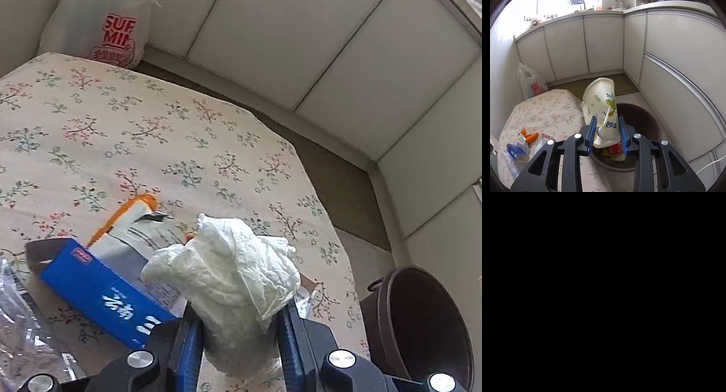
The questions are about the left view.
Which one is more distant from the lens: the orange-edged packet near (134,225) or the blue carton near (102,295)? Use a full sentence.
Between the orange-edged packet near (134,225) and the blue carton near (102,295), the more distant from the lens is the orange-edged packet.
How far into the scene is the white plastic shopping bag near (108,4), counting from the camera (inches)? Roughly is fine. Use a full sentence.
The white plastic shopping bag near (108,4) lies at roughly 26 in from the camera.
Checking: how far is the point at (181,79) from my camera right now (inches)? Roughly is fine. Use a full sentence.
Relative to the camera, the point at (181,79) sits at a depth of 40 in.
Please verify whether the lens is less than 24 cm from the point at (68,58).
No.
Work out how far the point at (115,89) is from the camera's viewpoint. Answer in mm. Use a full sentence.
Along the camera's viewing axis, the point at (115,89) is 446 mm out.
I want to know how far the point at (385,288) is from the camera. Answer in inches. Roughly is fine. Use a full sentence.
The point at (385,288) sits 17 in from the camera.
